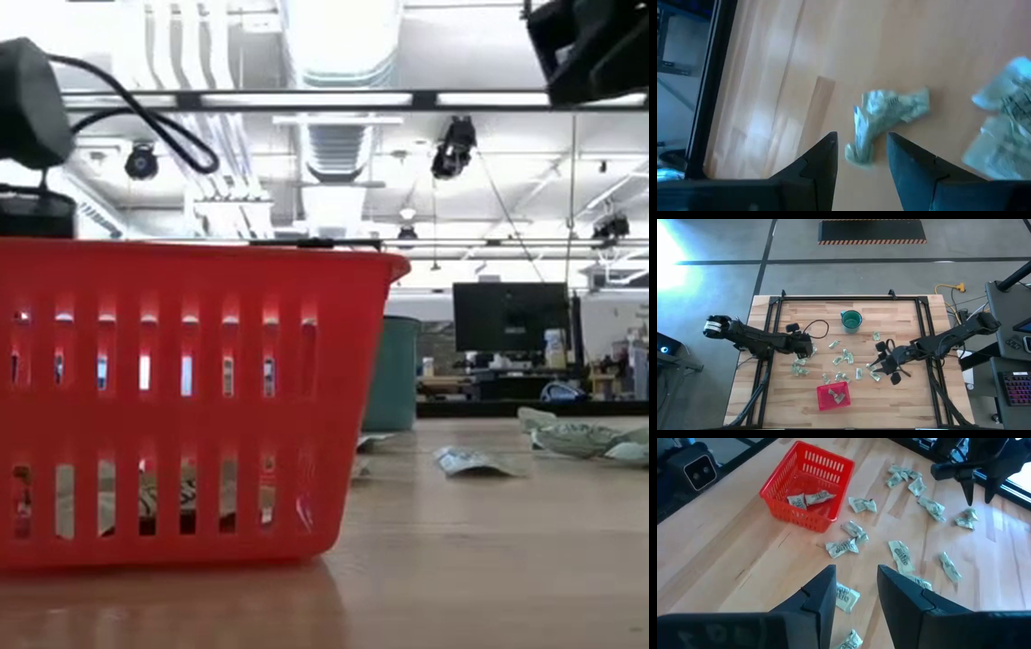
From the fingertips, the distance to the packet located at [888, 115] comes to 42 mm.
